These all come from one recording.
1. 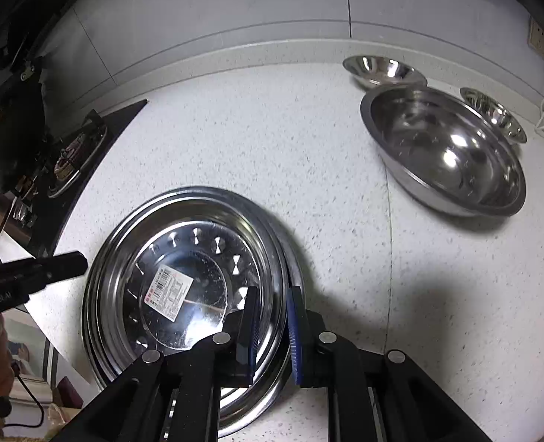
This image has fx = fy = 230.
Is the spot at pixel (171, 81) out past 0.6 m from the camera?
no

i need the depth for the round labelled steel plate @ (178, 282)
Roughly 0.162 m from the viewpoint.

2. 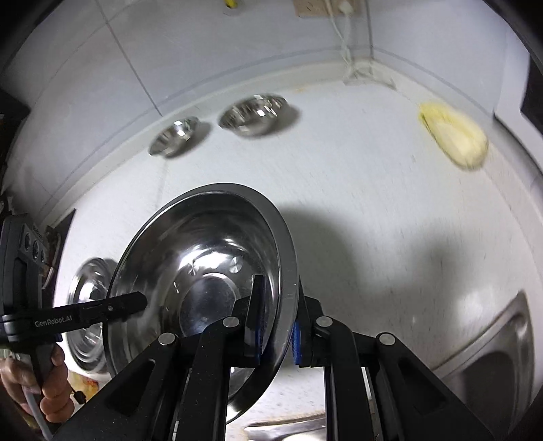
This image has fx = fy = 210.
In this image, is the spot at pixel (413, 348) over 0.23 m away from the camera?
no

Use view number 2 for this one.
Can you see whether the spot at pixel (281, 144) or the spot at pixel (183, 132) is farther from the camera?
Probably the spot at pixel (183, 132).

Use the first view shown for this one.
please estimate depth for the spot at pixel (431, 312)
Maybe 0.123 m.

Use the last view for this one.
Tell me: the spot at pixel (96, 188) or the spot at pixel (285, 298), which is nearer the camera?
The spot at pixel (285, 298) is in front.

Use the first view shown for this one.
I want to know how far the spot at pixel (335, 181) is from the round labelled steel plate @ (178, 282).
I'd say 0.155 m.

